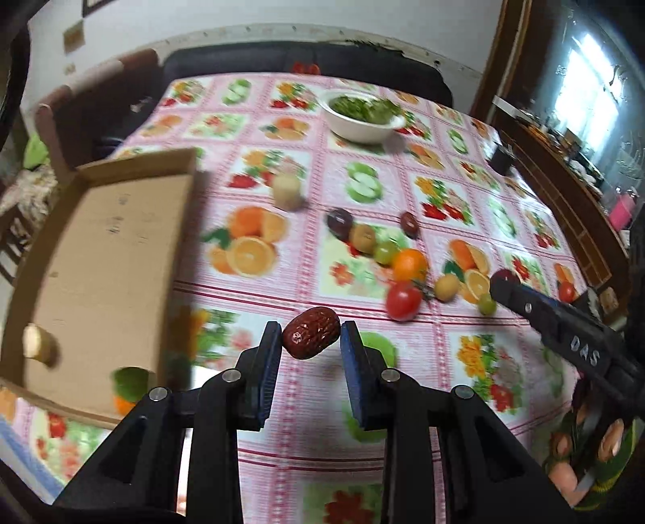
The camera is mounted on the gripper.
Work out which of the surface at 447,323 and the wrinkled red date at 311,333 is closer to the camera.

wrinkled red date at 311,333

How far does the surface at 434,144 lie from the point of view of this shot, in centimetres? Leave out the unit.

41.9

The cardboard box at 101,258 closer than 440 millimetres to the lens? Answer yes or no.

Yes

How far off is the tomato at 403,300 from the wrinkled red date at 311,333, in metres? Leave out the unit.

0.096

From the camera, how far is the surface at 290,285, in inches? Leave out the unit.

8.2

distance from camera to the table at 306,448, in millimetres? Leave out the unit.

133

